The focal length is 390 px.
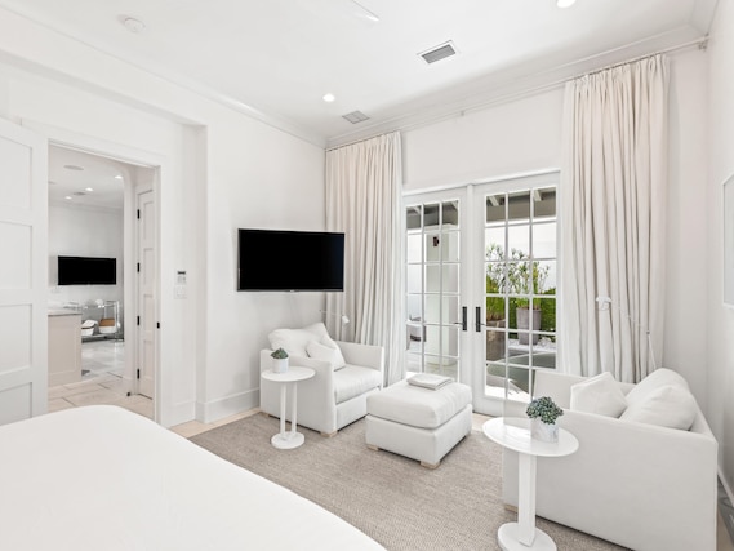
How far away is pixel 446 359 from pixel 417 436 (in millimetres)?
1418

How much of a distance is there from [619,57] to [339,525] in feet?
12.0

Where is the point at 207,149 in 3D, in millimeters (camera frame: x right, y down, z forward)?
(-1465, -1156, 3514)

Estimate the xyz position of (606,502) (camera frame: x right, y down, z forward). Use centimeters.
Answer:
(118, 112, 192)

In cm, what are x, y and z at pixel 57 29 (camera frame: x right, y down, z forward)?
(-207, -165, 256)

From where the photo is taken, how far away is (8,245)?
2263mm

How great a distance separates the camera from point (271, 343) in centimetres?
372

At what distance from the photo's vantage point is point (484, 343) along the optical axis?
3.76 meters

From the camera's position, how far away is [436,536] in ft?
6.52

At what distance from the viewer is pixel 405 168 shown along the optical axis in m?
4.19

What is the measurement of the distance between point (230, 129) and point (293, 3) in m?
1.57

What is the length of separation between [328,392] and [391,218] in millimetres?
1952

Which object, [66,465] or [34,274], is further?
[34,274]

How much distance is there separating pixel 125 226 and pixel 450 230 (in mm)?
3663

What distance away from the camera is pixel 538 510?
6.89 feet

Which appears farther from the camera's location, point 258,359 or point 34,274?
point 258,359

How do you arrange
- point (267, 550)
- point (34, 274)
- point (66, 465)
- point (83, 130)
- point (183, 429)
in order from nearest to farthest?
point (267, 550) → point (66, 465) → point (34, 274) → point (83, 130) → point (183, 429)

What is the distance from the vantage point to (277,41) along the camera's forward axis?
9.36 feet

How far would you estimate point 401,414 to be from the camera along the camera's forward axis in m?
2.80

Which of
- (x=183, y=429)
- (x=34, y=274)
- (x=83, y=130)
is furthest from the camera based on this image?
(x=183, y=429)

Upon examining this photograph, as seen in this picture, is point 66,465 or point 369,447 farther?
point 369,447

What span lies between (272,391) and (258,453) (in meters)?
0.75

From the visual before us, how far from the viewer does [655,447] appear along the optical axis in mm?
1807
